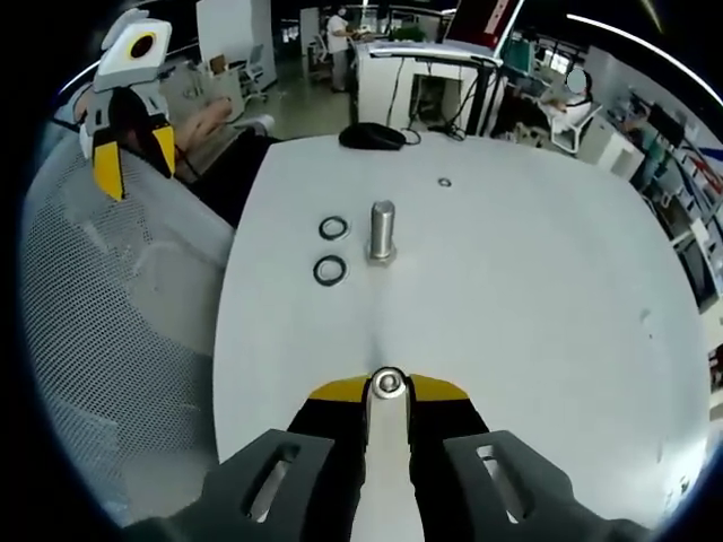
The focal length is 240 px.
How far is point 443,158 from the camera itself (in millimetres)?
355

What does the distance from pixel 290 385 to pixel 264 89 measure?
466.3 centimetres

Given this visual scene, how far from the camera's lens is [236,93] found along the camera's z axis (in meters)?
2.156

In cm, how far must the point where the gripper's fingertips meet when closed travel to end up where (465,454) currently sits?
8.2

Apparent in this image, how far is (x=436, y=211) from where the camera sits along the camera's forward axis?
28.4 cm

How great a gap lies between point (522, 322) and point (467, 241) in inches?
4.35

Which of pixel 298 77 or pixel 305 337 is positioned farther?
pixel 298 77

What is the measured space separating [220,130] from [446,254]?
0.879m

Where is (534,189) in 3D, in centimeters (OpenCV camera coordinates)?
(27.1, -14.4, 33.3)

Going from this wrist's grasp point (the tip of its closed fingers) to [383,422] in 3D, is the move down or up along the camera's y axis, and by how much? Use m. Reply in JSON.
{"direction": "down", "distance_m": 0.063}

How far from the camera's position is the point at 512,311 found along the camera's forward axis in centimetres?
21.4

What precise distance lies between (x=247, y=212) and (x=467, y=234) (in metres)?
0.282

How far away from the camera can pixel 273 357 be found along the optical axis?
0.611 feet

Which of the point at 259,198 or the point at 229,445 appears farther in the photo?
the point at 259,198

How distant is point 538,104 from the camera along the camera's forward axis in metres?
1.308

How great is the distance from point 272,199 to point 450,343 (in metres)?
0.280

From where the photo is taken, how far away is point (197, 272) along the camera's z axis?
0.730 ft

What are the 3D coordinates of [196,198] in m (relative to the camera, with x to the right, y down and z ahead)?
(-0.215, -0.087, 0.211)

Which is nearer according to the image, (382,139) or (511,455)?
(511,455)

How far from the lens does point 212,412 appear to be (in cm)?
16.7

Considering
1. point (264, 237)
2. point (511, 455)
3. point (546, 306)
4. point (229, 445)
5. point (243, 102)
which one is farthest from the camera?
point (243, 102)

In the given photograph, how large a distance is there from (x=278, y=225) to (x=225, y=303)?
112 millimetres

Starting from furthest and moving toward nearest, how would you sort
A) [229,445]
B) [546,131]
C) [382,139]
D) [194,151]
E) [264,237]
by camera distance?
[546,131] → [194,151] → [382,139] → [264,237] → [229,445]

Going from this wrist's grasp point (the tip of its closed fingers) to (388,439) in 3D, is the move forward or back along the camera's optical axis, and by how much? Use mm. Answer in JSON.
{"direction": "forward", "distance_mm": 26}

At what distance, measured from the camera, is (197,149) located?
1.777ft

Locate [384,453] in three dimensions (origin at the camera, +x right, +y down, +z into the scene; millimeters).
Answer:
(5, 141, 147)

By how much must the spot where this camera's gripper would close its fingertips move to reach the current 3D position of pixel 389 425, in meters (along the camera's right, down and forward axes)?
(-0.003, 0.064, 0.032)
